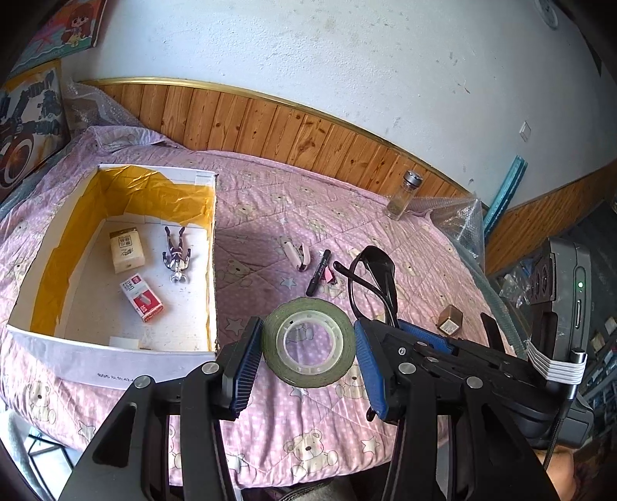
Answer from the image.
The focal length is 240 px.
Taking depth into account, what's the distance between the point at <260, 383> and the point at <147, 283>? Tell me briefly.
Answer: About 0.204 metres, straight-line.
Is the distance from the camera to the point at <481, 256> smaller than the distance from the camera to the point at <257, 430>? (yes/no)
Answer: No
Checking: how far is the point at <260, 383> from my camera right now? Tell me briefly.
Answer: Its depth is about 0.258 metres.
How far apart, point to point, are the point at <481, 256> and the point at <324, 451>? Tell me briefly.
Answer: It's about 1.130 metres.
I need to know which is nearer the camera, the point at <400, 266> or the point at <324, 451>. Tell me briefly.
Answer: The point at <324, 451> is nearer.
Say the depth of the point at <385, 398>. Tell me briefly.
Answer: Maybe 0.066 metres.
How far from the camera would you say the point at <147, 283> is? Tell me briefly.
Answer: Close to 0.275 metres.
